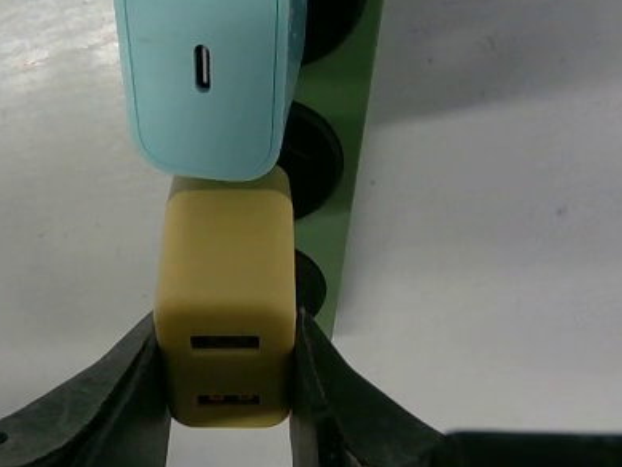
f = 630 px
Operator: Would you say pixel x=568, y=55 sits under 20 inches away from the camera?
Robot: yes
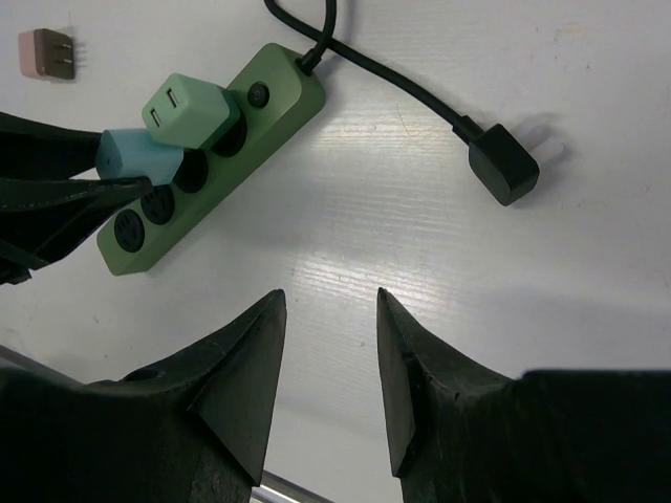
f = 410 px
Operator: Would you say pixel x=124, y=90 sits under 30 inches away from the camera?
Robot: yes
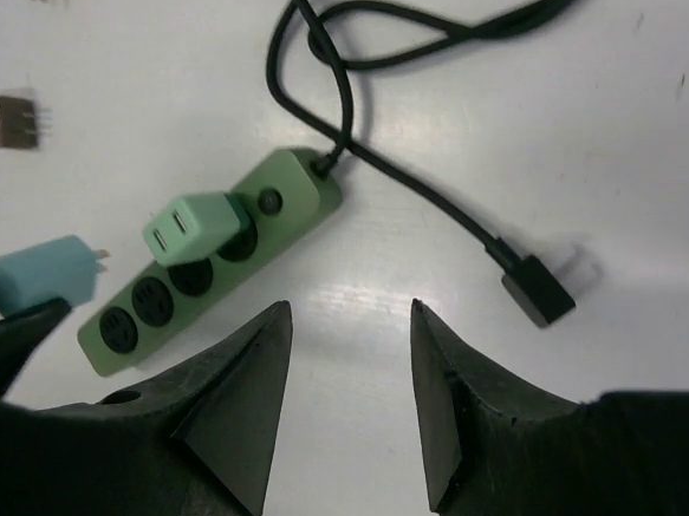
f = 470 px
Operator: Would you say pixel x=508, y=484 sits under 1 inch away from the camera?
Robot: no
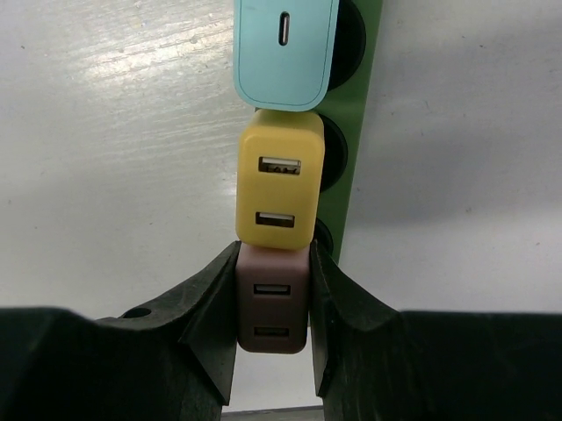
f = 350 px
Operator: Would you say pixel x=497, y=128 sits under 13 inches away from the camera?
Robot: yes
